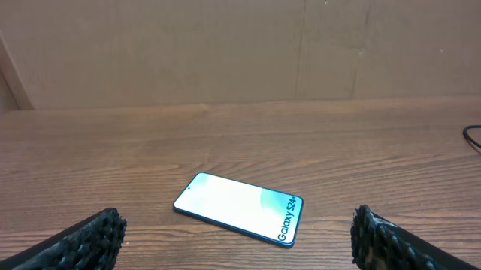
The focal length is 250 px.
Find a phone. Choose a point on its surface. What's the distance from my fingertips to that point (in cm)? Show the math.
Where the fingertips would meet: at (238, 221), depth ≈ 9.5 cm
Phone: at (258, 211), depth ≈ 29.9 cm
Forward = object depth - fingertip depth = 29.9 - 9.5 = 20.4 cm
Right of the fingertips ≈ 2.2 cm
Down from the fingertips ≈ 5.9 cm
Distance = sqrt(forward^2 + right^2 + down^2) = sqrt(20.4^2 + 2.2^2 + 5.9^2) = 21.3 cm
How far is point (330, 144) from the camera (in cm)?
44.0
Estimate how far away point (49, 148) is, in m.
0.453
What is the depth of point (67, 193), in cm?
34.7
